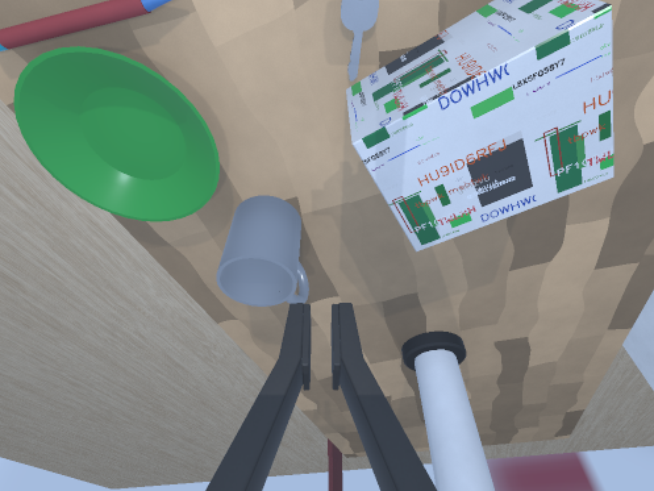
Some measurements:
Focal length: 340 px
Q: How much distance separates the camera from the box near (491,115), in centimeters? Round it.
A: 18 centimeters
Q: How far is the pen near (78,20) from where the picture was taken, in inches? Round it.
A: 8 inches
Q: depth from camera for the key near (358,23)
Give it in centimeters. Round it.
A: 22 centimeters
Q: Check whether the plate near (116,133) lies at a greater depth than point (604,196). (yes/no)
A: No
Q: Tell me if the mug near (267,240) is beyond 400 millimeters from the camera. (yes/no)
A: No
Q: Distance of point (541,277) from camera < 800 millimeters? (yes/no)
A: Yes
